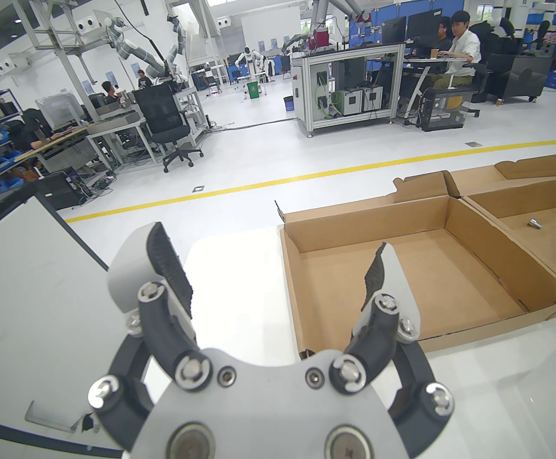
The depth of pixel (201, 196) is 224.2 cm.
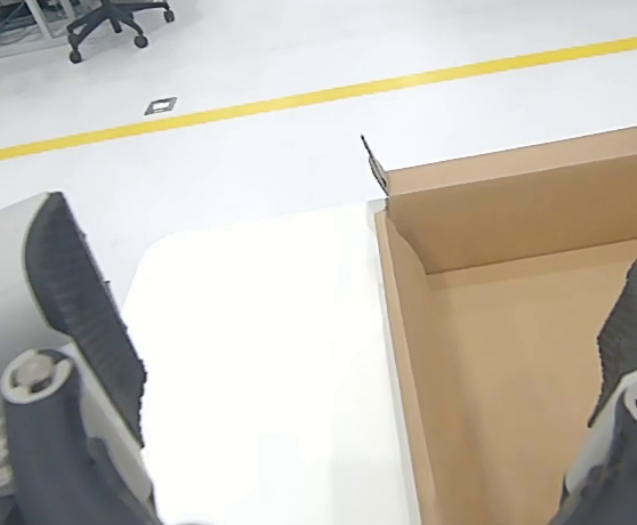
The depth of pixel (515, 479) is 28.9 cm.
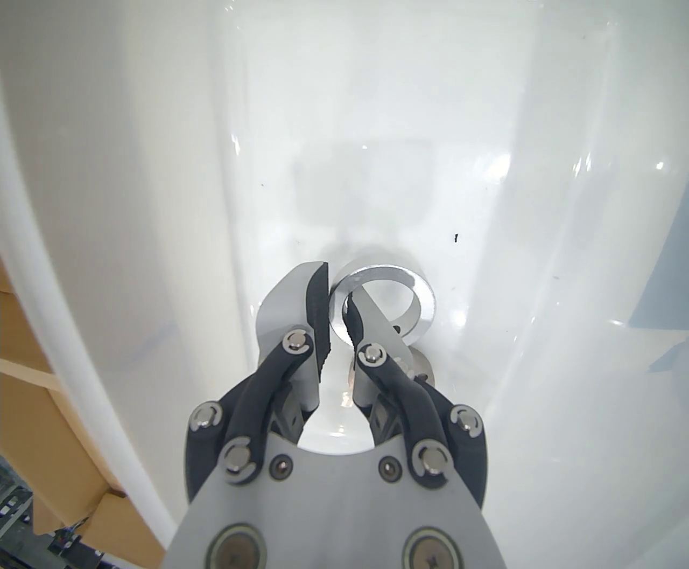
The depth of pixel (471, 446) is 6.8 cm.
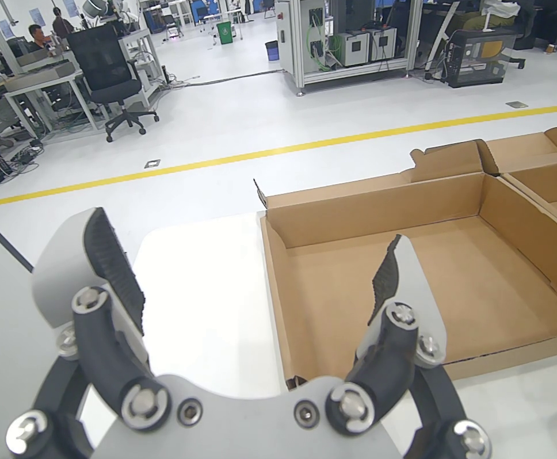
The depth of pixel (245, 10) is 566.6 cm.
